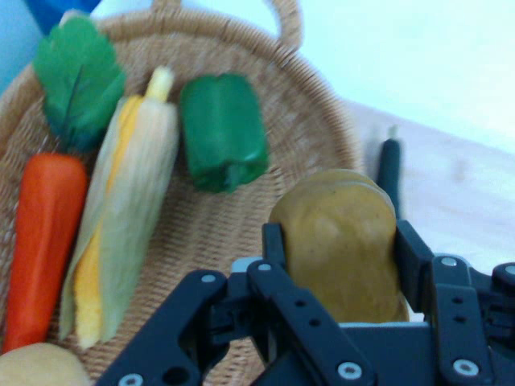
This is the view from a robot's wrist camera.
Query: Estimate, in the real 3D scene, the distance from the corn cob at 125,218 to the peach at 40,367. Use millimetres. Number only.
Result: 108
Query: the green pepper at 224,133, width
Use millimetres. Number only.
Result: 61
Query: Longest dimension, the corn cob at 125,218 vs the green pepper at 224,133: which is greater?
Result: corn cob
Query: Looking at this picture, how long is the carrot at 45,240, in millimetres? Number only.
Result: 133
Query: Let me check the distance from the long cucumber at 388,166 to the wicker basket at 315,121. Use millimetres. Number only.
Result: 77
